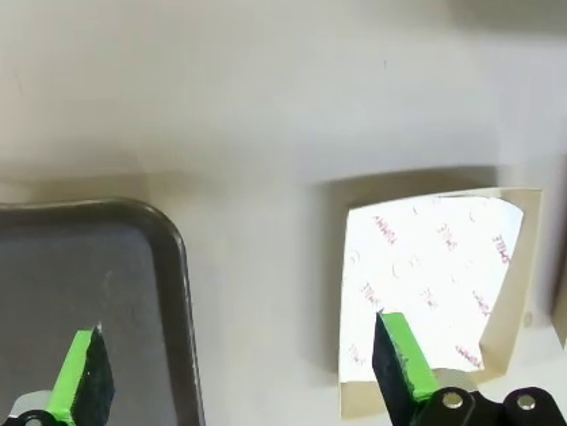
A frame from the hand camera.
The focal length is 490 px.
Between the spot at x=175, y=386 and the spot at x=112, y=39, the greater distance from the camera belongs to the spot at x=175, y=386.
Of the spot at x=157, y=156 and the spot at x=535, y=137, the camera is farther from the spot at x=535, y=137.
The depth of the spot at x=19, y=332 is 25.6 cm.
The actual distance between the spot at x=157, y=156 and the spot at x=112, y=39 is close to 6.4 cm.
